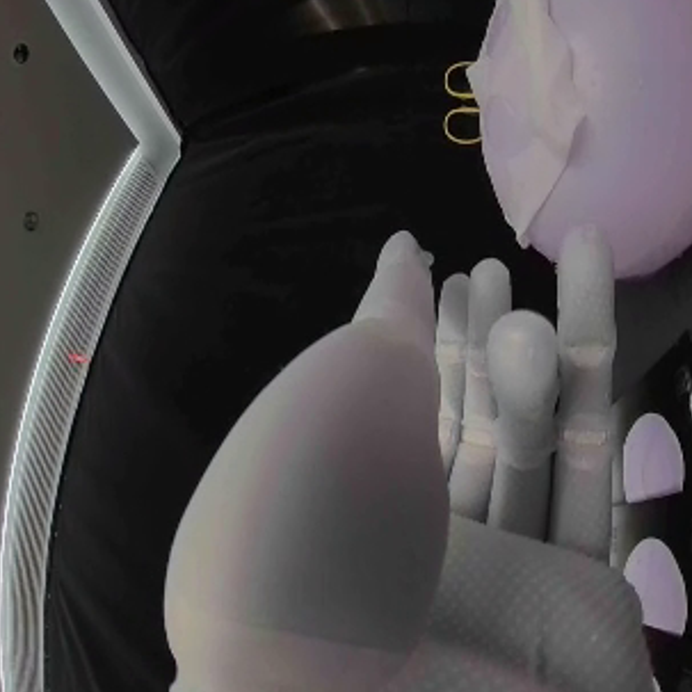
By my estimate, pixel (x=272, y=291) is seventy-eight centimetres from the camera.
By my estimate, pixel (x=348, y=284) is seventy-two centimetres from the camera.
The image puts pixel (x=323, y=293) at a depth of seventy-four centimetres.
The depth of pixel (x=186, y=327) is eighty-four centimetres.
The image puts pixel (x=560, y=163) at a depth of eleven centimetres.
Along the camera's viewing axis, pixel (x=161, y=284) is ninety-five centimetres out.
The distance of pixel (x=501, y=156) from pixel (x=323, y=293) is about sixty-one centimetres.
